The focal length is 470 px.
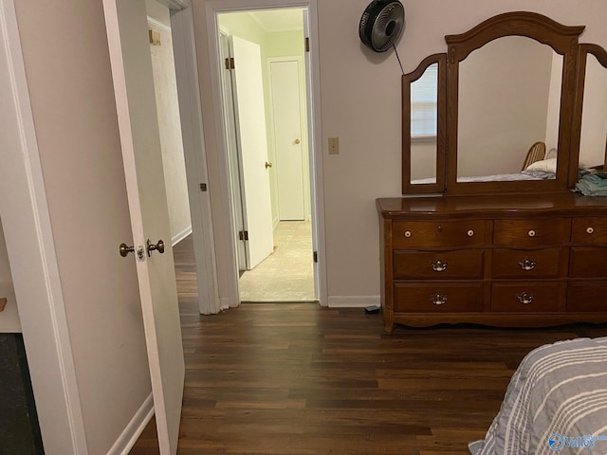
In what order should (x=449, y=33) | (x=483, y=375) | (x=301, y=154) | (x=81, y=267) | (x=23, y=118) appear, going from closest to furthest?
(x=23, y=118) < (x=81, y=267) < (x=483, y=375) < (x=449, y=33) < (x=301, y=154)

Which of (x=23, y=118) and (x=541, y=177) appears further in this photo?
(x=541, y=177)

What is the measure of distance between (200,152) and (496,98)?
1.95 metres

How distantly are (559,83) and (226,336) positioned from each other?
2.64 m

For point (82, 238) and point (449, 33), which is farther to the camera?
point (449, 33)

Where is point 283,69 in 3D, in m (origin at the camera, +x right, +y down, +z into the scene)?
(-0.25, -1.95, 5.80)

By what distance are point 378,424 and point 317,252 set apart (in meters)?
1.47

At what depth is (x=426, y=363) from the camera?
257 cm

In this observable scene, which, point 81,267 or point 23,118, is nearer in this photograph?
point 23,118

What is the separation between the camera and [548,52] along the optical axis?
2.91 metres

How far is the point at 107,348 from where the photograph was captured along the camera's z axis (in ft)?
6.18

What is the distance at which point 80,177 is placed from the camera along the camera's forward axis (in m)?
1.72

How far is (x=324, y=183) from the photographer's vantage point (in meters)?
3.21

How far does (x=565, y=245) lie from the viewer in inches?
107

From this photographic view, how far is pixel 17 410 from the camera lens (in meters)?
1.70

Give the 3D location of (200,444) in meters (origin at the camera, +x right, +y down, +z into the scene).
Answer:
(-0.44, 0.92, 2.00)

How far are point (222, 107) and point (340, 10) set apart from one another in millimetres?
977

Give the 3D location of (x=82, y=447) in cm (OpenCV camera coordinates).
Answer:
(-79, 79, 168)

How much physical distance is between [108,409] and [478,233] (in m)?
2.11

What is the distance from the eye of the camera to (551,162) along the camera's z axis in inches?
120

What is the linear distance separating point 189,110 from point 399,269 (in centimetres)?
169

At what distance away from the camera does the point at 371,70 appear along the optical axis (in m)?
3.02

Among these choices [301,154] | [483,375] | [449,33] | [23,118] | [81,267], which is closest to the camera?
[23,118]
